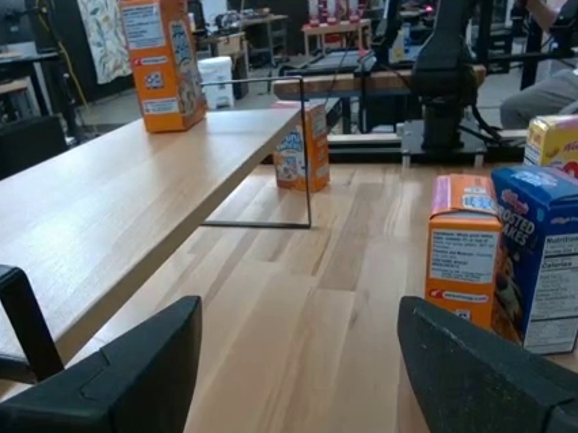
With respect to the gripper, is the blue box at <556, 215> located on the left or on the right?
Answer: The blue box at <556, 215>? right.
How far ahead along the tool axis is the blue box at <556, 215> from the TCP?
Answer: 15.8 cm in the pointing direction.
